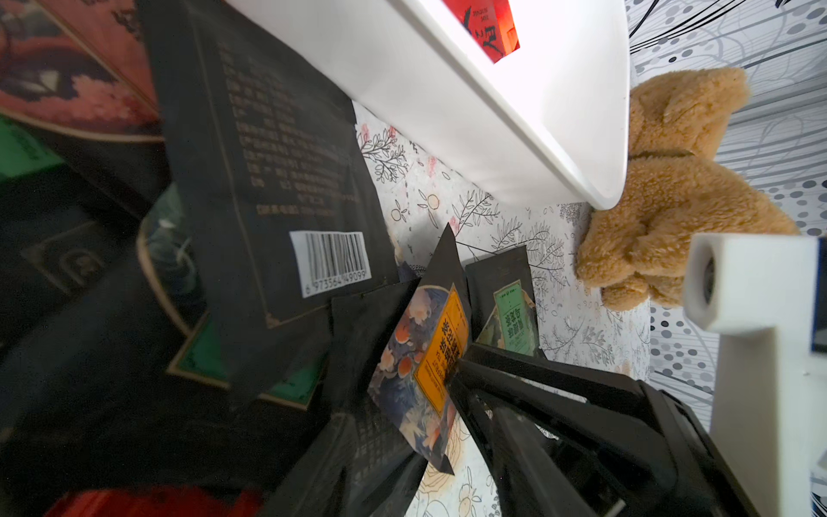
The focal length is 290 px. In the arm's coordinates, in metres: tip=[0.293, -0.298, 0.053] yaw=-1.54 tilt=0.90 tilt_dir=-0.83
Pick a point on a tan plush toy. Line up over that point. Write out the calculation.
Tan plush toy: pixel (685, 196)
Going straight down, the gripper lands at: (391, 410)
Offset right in the image ≈ 0.285 m
Offset up in the image ≈ 0.114 m
Image right, in the arm's axes = (cos(yaw), sin(yaw)) = (cos(-1.54), sin(-1.54)) = (0.031, -1.000)
Image up, in the arm's axes = (-sin(yaw), cos(yaw)) = (1.000, 0.031)
Move = offset right × image right + offset up × image up = 0.285 × (0.031, -1.000) + 0.114 × (1.000, 0.031) = (0.123, -0.281) m
Target = tip + move = (0.293, -0.298) + (0.123, -0.281) = (0.416, -0.579) m
Distance to move = √(0.123² + (-0.281)²) = 0.307 m
Lined up before moving (within 0.02 m)? 0.307 ≥ 0.02, so no
